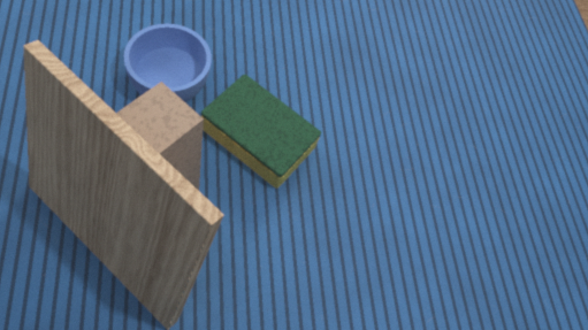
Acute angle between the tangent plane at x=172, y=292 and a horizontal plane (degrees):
77°
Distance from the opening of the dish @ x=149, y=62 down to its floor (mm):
28 mm
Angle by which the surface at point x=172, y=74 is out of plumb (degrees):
90°
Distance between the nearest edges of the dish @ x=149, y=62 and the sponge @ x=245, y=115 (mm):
22 mm
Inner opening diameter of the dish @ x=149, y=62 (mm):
75 mm
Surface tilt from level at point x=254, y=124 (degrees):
0°
